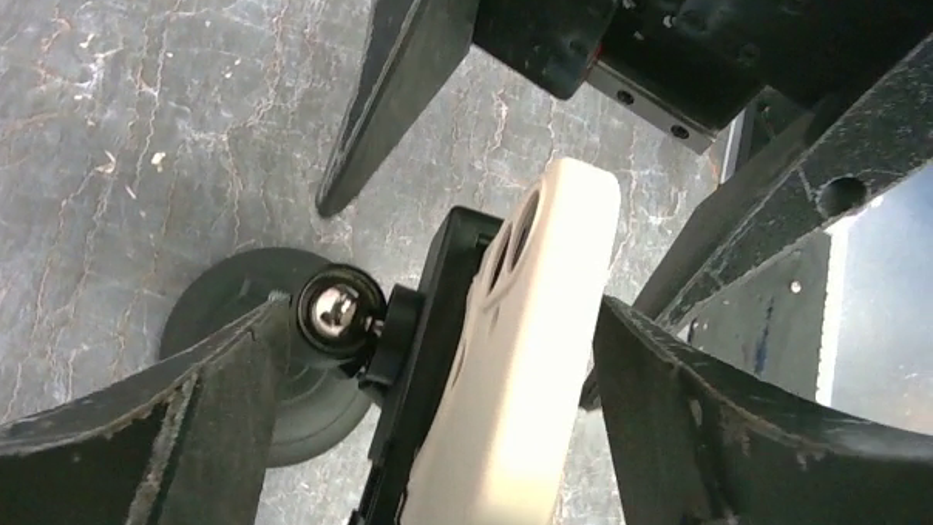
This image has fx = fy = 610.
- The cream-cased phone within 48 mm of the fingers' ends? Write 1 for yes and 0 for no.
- 0
